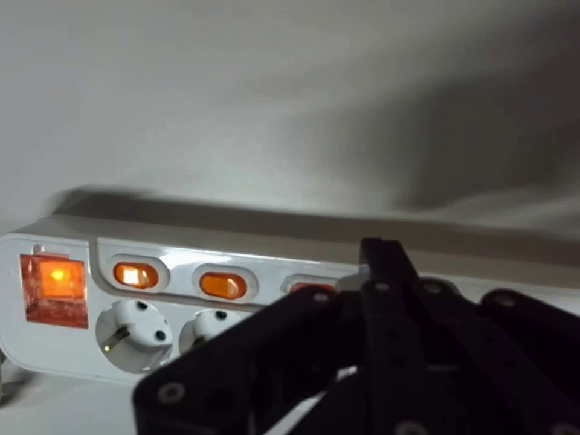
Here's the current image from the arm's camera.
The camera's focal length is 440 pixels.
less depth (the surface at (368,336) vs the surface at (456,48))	The surface at (368,336).
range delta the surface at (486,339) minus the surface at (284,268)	-10.1 cm.
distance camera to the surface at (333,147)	21.4 cm.
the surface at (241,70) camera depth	21.2 cm.
